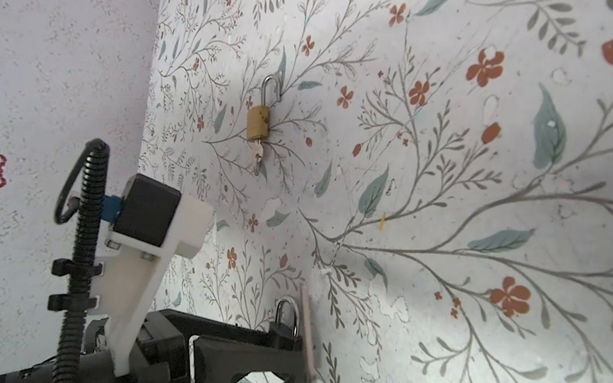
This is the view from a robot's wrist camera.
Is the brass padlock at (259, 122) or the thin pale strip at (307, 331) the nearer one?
The thin pale strip
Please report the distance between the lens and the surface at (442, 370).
175 millimeters
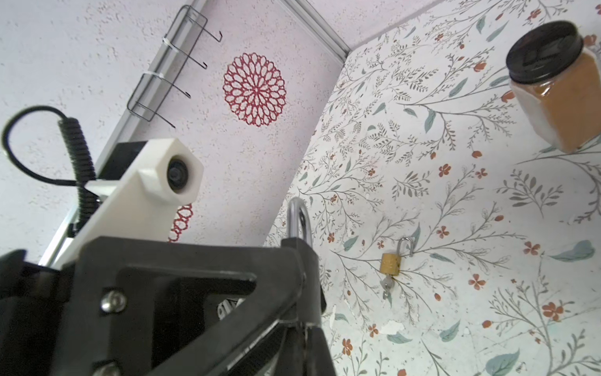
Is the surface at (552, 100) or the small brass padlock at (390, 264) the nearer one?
The surface at (552, 100)
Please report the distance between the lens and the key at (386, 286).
328 millimeters
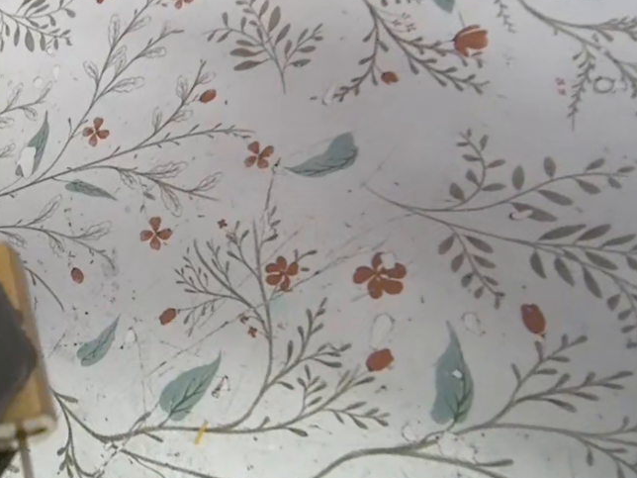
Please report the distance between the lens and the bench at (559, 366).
260 millimeters
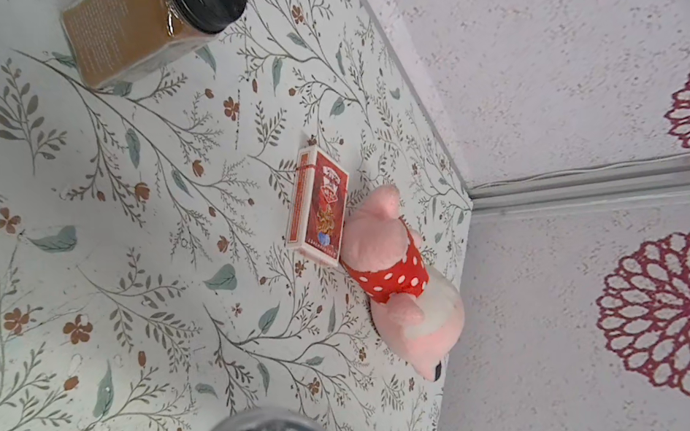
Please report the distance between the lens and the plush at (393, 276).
473 millimeters
